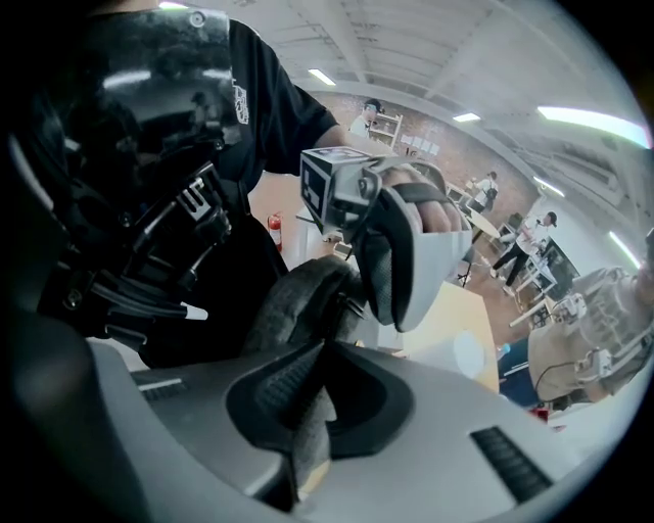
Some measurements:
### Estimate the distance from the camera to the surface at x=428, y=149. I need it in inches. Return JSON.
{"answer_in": 126}

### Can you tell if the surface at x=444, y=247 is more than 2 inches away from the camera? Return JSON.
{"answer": true}

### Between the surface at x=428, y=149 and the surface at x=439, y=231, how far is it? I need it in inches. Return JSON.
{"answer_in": 201}

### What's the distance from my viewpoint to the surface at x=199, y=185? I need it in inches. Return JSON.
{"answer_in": 3}

